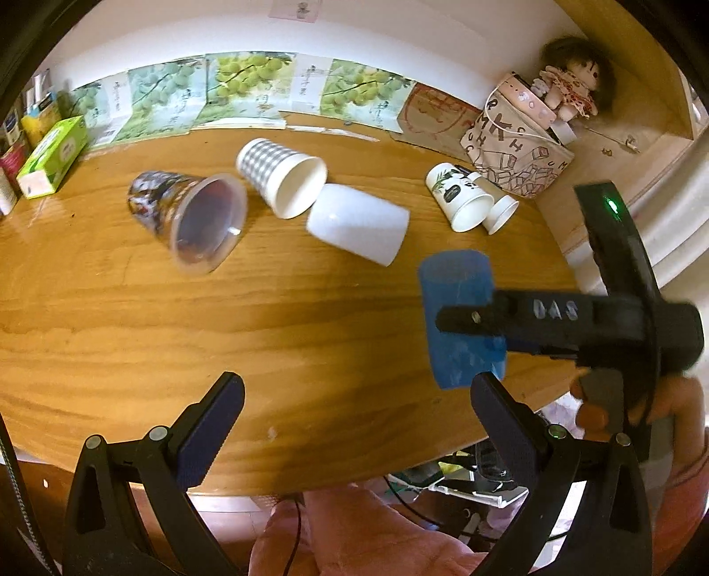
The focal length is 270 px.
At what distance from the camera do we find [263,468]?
174mm

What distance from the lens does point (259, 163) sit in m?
0.23

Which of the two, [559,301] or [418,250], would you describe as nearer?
[559,301]

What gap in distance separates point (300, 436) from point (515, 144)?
534 mm

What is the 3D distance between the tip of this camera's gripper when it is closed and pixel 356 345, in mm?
113

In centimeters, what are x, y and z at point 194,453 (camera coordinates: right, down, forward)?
(-5.1, 4.9, 6.4)

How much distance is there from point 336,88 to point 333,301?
0.39m

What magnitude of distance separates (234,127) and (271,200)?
0.21m

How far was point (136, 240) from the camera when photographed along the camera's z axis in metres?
0.21

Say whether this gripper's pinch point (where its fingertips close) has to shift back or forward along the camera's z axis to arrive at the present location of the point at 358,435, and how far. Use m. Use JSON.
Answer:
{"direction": "forward", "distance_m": 0.078}

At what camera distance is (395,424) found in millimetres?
221

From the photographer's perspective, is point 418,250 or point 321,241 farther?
point 418,250

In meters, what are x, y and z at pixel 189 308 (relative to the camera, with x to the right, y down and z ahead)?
(-0.146, 0.011, 0.208)

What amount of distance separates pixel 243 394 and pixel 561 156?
2.010 ft

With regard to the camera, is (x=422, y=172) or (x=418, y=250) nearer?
(x=418, y=250)

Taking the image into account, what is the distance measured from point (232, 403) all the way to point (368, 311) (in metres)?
0.18

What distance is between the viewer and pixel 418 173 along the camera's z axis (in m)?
0.39

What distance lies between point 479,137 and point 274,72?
1.321ft

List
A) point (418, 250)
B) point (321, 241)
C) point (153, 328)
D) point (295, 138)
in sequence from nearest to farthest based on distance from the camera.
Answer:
point (153, 328), point (321, 241), point (418, 250), point (295, 138)

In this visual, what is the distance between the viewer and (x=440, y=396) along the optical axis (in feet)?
0.80

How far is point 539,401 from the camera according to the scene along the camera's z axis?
280 millimetres

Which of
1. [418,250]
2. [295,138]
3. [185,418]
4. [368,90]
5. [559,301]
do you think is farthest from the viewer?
[368,90]

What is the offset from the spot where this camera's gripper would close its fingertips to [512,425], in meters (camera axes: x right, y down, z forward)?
(0.051, 0.007, -0.060)

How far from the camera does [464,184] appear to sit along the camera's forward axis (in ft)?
1.03

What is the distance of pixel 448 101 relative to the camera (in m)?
0.41

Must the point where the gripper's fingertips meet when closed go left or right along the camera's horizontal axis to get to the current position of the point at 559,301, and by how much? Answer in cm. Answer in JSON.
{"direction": "right", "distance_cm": 9.6}

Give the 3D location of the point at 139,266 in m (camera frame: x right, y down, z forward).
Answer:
(-0.211, -0.029, 0.205)
